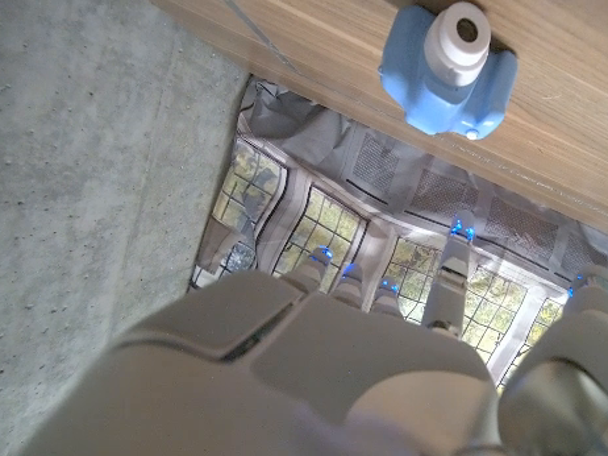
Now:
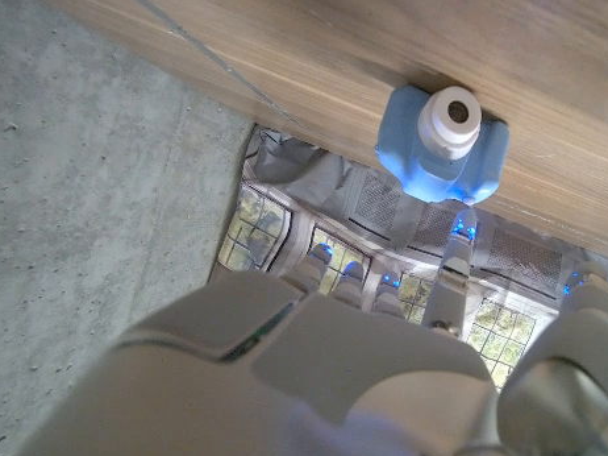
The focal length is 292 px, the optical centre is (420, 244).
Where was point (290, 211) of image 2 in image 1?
[286, 168]
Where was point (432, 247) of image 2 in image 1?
[429, 212]
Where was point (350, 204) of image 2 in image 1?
[348, 165]
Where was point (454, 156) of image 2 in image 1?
[461, 80]
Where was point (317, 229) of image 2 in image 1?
[314, 189]
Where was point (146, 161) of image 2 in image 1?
[136, 103]
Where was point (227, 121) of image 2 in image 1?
[221, 69]
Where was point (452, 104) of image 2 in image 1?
[460, 22]
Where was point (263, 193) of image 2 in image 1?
[259, 148]
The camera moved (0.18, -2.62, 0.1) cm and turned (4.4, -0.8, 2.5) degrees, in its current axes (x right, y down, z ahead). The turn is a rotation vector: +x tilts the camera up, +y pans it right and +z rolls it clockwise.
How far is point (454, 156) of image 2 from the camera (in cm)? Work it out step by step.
Match in image 1: (461, 80)
Lens distortion: small, but non-square pixels can throw off triangulation
Depth ≈ 17.0 cm
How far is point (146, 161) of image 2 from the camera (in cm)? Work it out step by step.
Match in image 1: (136, 103)
Lens distortion: small, but non-square pixels can throw off triangulation
Depth ≈ 51.9 cm
